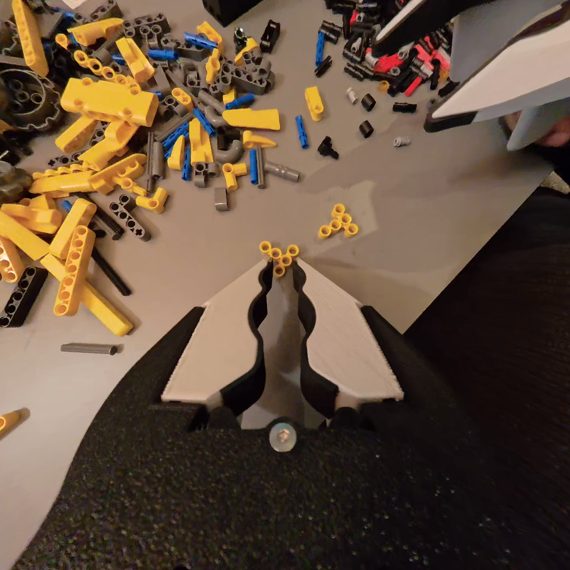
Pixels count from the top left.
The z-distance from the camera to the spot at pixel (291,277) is 16.0 cm.
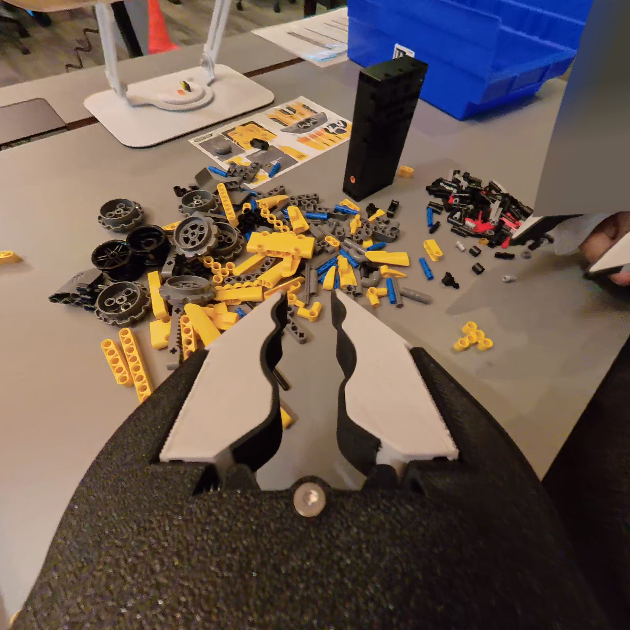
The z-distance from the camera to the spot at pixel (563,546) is 4.9 cm.
